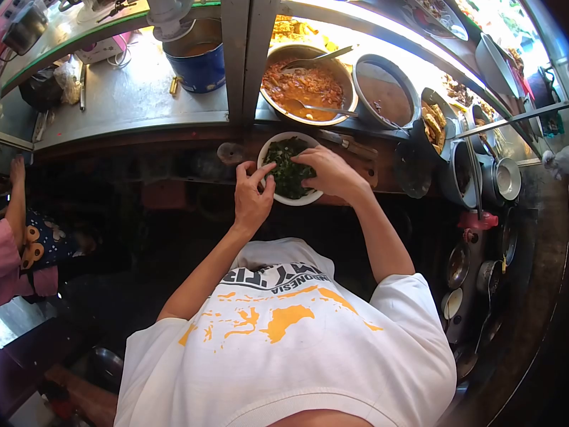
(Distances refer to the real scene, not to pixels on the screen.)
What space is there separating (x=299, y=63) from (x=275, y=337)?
0.562 meters

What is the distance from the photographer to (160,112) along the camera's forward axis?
45.1cm

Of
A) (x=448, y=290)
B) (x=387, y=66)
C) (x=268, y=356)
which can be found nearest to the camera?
(x=268, y=356)

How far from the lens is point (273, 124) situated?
1.630 ft

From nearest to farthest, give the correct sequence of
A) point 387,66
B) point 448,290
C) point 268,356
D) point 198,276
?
point 268,356 → point 198,276 → point 387,66 → point 448,290

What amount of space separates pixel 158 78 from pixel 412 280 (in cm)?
74.9

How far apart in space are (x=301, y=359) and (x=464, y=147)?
0.929m

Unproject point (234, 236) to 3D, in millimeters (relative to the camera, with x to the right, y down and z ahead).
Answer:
(-84, 39, 360)

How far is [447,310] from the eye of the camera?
0.755 metres

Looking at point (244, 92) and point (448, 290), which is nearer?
point (244, 92)

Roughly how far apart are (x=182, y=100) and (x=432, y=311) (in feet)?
2.210

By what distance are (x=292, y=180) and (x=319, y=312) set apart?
0.955ft

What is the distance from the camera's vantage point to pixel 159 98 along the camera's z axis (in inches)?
17.54

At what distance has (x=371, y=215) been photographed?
1.070ft

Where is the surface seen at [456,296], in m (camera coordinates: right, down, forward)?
(0.850, 0.409, 0.768)

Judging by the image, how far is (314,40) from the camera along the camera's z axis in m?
0.508

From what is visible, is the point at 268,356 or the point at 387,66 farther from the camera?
the point at 387,66

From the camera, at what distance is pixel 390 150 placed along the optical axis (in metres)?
0.623

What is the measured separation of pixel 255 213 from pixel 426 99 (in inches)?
27.76

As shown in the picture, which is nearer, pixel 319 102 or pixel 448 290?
pixel 319 102

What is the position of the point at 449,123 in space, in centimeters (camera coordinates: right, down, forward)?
(59.2, -30.6, 55.9)

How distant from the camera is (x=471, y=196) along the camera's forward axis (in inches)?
22.97

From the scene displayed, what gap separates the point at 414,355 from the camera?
15.2 centimetres
